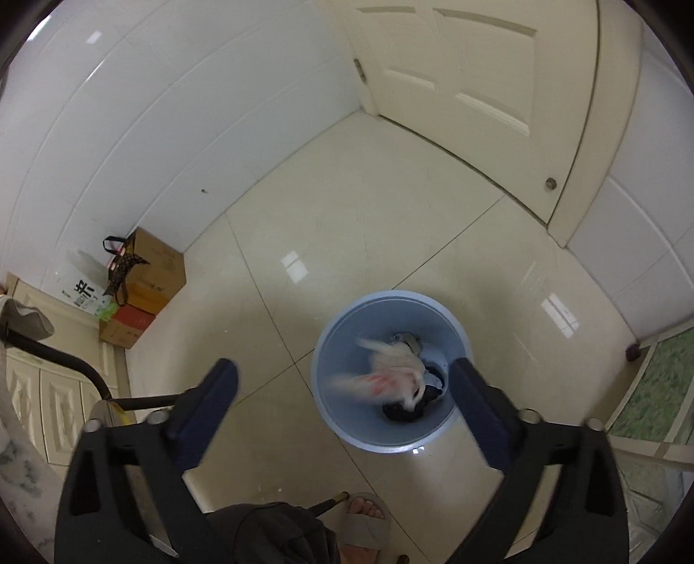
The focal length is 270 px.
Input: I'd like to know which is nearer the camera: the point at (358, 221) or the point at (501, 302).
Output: The point at (501, 302).
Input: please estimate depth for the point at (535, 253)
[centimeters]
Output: About 57.6 cm.
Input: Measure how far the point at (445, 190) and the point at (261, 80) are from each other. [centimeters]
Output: About 76.5 cm.
